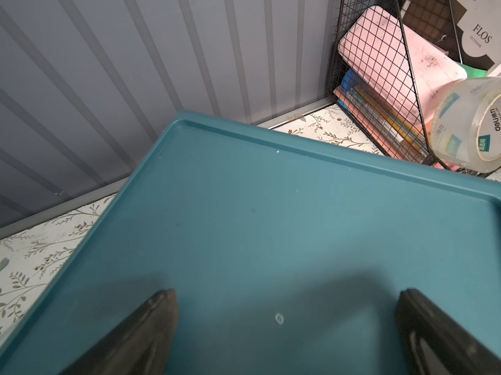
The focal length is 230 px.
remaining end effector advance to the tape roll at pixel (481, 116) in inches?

approximately 7.7 in

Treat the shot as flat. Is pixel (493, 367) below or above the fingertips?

below

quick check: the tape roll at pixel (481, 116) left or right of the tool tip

right

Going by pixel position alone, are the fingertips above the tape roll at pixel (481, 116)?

no

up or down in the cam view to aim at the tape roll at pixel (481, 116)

up

